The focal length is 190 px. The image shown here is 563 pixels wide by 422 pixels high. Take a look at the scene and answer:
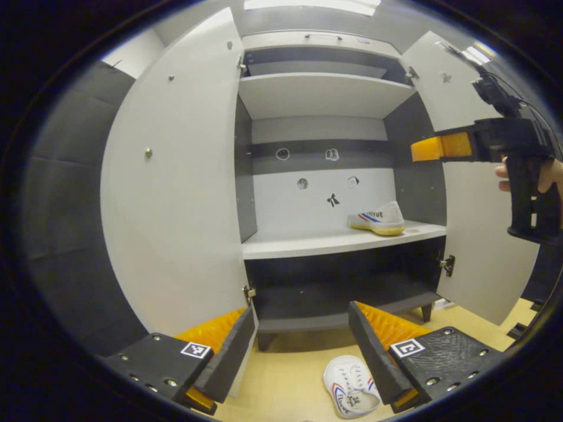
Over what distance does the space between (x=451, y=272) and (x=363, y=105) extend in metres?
0.592

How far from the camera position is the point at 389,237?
0.315m

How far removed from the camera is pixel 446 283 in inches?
11.30

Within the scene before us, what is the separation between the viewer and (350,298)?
0.421m

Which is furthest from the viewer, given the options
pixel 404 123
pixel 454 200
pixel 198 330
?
pixel 404 123

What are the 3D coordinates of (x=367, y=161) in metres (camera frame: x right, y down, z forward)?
(0.273, -0.184, 0.540)

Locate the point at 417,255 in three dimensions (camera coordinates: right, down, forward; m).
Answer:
(0.405, 0.154, 0.442)

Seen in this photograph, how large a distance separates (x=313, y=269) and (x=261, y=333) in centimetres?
30.3

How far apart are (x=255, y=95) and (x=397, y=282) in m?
0.729

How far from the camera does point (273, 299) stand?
470 mm

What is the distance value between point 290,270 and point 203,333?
51.4 centimetres

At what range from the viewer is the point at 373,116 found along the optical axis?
0.529 metres

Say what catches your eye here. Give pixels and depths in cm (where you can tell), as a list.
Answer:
- tan floor (290, 381)
- shoe cabinet (317, 91): 40.8 cm

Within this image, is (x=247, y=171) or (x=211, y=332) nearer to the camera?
(x=211, y=332)

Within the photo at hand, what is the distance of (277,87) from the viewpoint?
0.389 m

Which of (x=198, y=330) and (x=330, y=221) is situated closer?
(x=198, y=330)

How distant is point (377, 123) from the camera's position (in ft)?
1.724

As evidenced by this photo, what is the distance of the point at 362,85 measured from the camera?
0.361 metres
